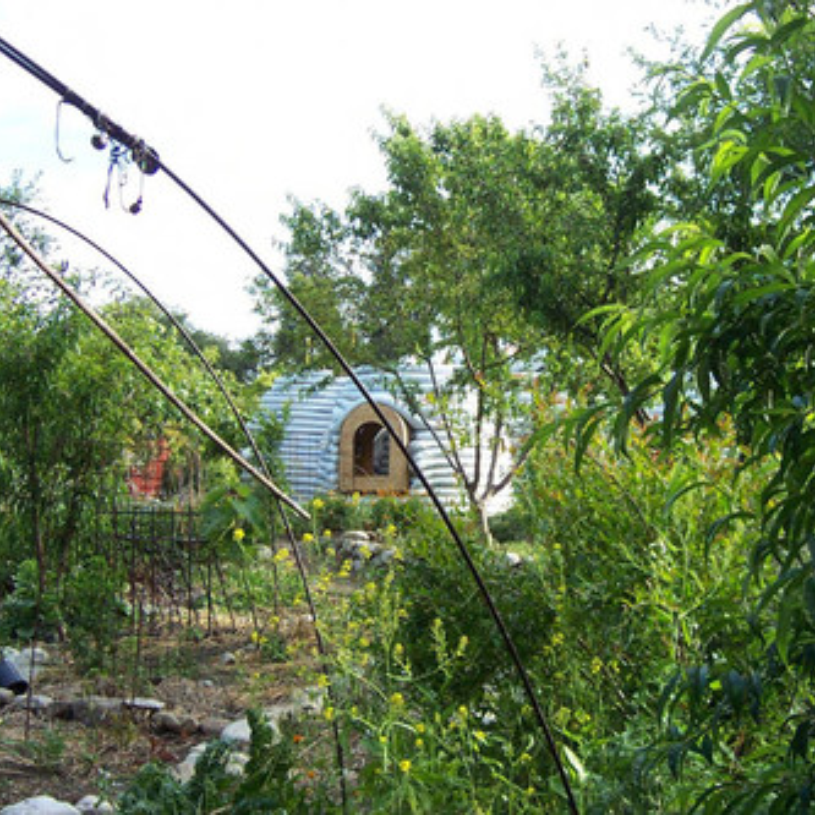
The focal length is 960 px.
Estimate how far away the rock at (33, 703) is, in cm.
516.4
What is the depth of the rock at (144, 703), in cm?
500.4
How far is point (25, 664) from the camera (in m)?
6.129
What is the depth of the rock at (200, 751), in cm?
414.6
